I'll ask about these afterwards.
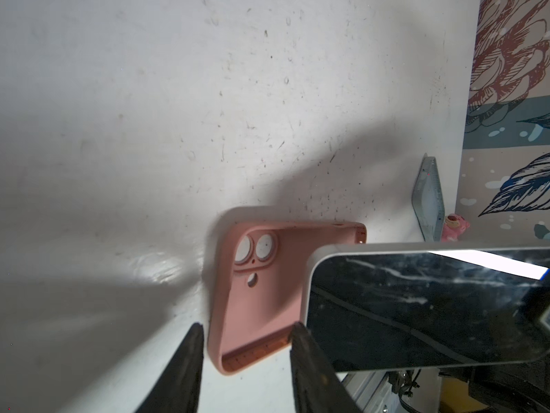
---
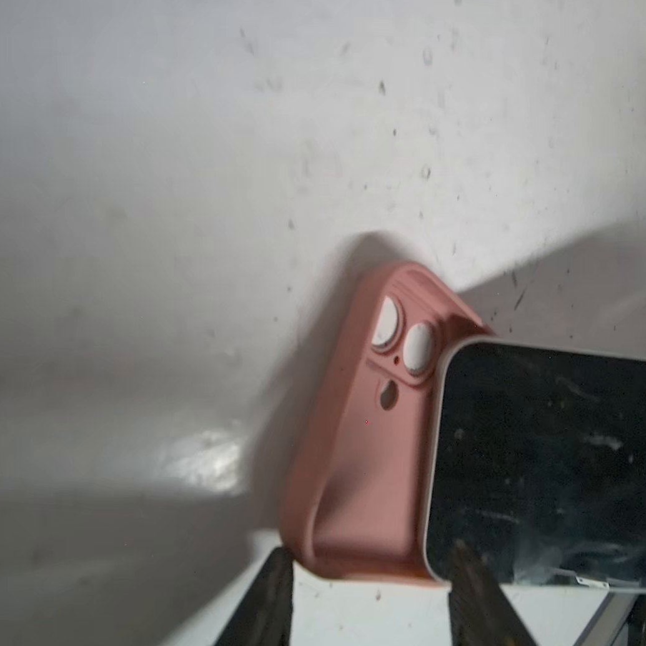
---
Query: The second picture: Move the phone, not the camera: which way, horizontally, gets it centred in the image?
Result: left
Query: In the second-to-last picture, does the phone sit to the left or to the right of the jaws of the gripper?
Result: right
